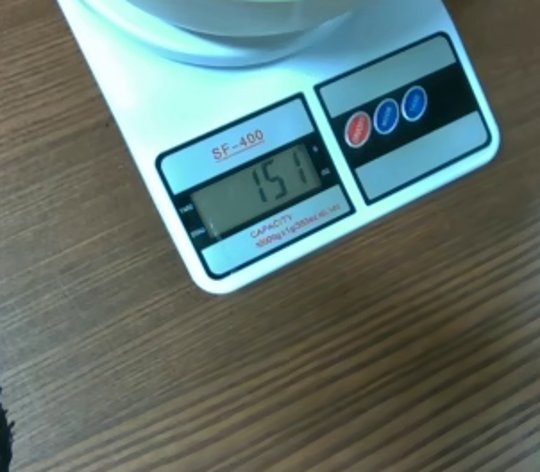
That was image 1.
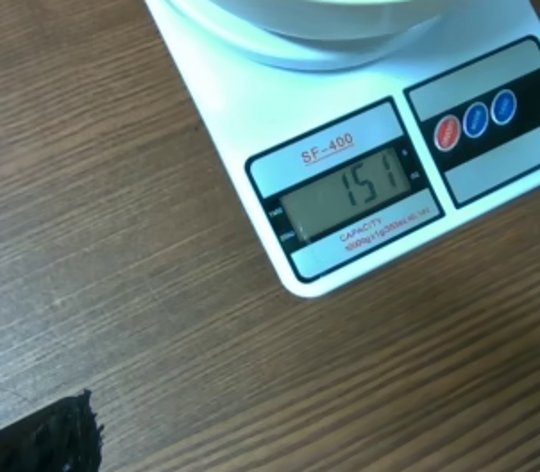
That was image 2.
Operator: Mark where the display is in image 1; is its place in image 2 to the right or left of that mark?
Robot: right
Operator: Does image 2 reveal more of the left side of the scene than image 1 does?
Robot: yes
